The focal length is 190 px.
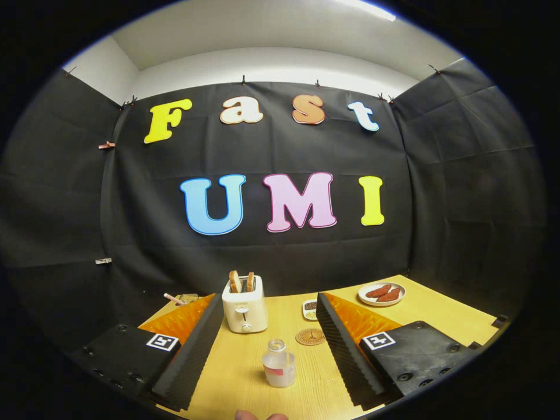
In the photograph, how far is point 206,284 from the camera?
0.776 meters

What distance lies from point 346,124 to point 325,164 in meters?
0.374

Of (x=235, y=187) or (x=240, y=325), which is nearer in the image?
(x=240, y=325)

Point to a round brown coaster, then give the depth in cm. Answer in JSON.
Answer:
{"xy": [310, 336], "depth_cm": 40.7}

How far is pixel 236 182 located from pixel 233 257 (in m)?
0.387

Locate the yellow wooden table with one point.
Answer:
(437, 315)

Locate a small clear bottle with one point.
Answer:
(275,357)

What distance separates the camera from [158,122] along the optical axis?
809mm

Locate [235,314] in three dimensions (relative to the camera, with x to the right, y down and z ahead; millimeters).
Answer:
(-120, 329, 446)

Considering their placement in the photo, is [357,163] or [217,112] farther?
[357,163]

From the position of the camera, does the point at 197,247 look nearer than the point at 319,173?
Yes

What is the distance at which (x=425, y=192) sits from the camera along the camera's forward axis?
0.962m

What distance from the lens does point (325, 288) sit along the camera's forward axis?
866mm

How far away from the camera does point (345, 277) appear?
2.927ft

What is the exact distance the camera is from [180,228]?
31.06 inches

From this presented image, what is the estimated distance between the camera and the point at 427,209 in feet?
3.110

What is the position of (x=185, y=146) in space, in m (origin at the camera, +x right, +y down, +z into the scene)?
(-0.468, -0.368, 0.823)

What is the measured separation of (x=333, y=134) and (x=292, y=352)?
1.124m

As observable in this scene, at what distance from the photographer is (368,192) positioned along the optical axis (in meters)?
0.970

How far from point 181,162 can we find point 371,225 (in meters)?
1.044

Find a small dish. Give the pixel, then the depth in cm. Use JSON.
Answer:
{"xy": [310, 312], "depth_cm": 54.4}

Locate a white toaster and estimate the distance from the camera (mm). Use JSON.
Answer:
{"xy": [245, 309], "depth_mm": 451}
